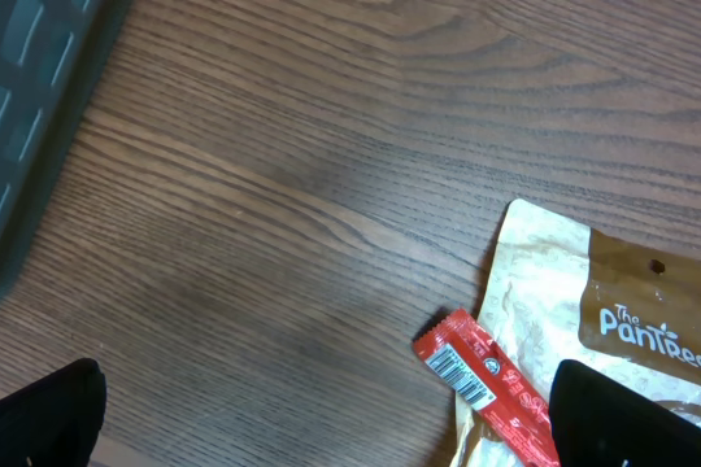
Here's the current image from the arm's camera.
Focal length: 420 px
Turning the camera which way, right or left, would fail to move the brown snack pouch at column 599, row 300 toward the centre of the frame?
left

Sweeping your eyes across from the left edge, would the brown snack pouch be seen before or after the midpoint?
after

